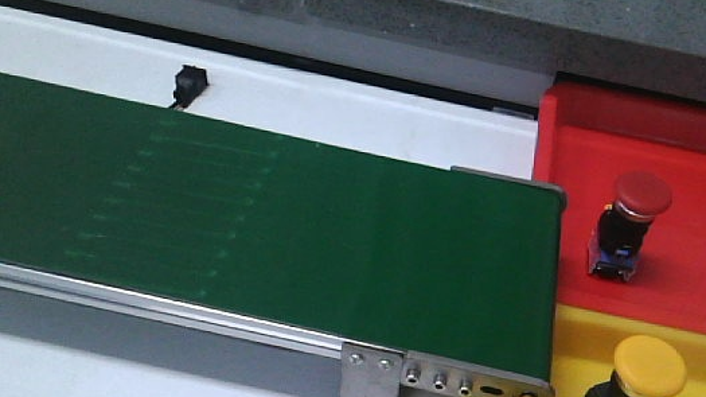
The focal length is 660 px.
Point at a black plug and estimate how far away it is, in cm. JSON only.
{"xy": [191, 81], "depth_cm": 55.9}
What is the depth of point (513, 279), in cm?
38.2
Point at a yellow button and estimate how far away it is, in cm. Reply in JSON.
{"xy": [648, 365], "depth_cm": 34.5}
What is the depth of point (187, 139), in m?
0.424
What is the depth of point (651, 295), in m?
0.477
